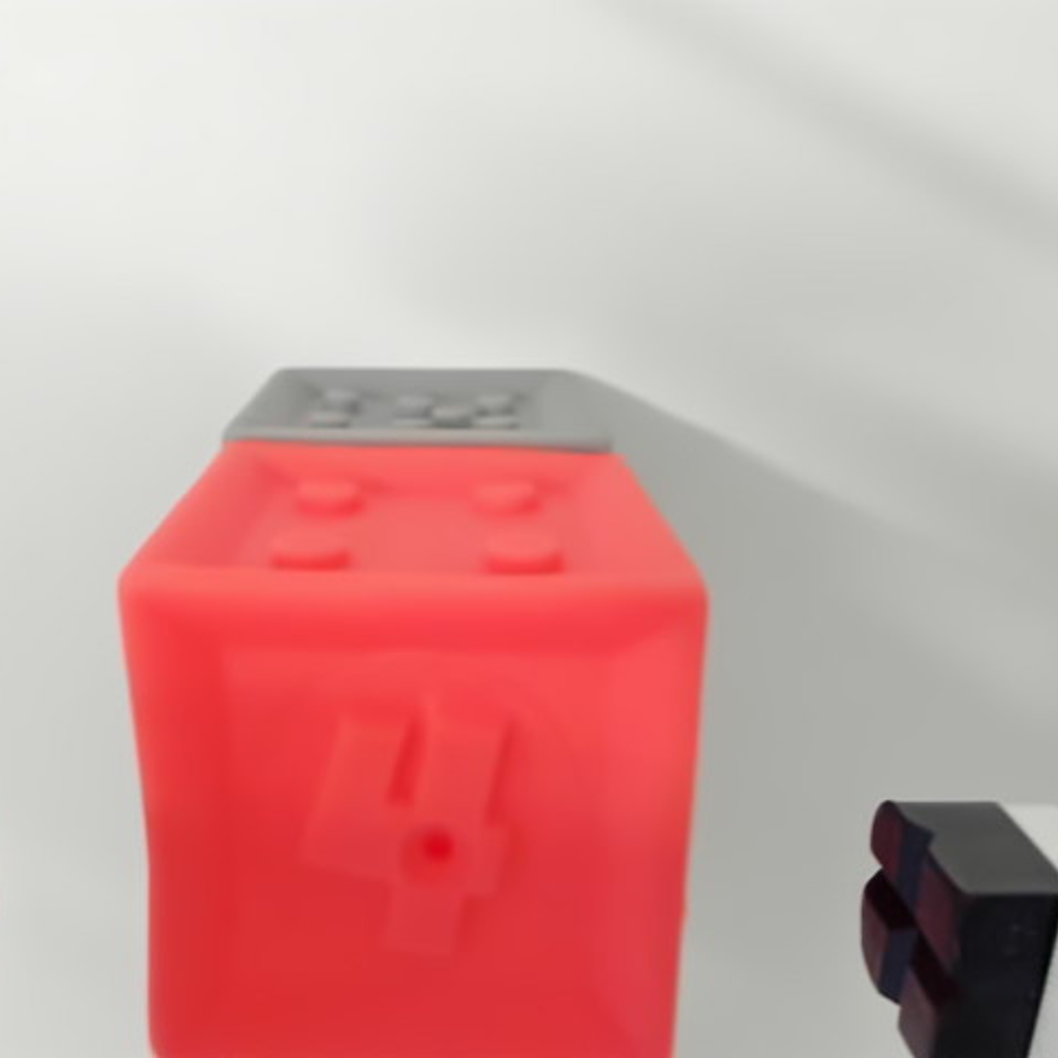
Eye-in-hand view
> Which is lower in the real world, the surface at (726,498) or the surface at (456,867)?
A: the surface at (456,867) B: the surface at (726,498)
B
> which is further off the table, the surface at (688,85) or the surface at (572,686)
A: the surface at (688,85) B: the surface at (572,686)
B
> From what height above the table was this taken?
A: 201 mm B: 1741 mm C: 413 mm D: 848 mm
A
